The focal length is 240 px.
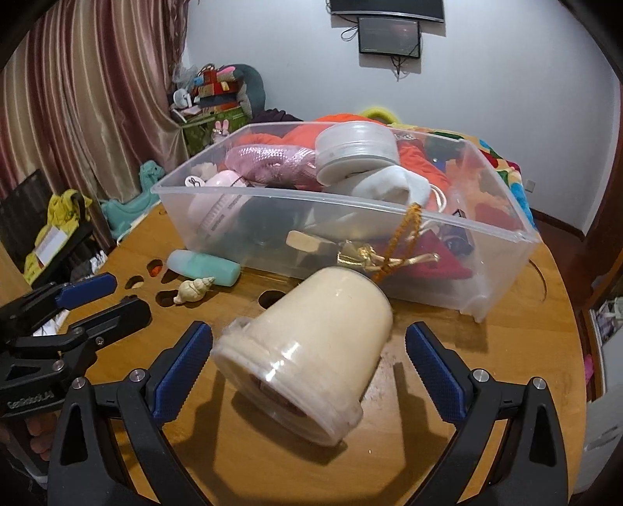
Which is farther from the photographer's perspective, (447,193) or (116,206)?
(116,206)

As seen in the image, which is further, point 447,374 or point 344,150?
point 344,150

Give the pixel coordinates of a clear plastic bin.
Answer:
[502,234]

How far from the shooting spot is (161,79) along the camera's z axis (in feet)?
4.075

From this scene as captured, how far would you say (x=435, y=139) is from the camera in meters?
0.189

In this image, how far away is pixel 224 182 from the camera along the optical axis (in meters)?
0.173

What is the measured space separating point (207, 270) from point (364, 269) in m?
0.115

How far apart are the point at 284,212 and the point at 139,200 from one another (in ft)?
5.928

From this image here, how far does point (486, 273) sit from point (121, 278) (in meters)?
0.306

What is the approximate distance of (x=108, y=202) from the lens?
1.212 metres

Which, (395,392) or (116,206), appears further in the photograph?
(116,206)

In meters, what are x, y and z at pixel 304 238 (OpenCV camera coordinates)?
(-0.001, -0.012, 0.144)

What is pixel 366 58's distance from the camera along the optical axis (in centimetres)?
115.6

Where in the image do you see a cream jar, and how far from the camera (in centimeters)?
(312, 350), 8.0 centimeters

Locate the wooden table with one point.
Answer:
(506, 350)

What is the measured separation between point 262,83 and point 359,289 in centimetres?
195.5

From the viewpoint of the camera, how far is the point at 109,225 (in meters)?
1.235

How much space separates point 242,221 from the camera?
14.8 centimetres

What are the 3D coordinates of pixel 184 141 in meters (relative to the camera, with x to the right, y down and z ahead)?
(-0.953, -0.912, 1.543)

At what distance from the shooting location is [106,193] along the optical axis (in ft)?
4.023
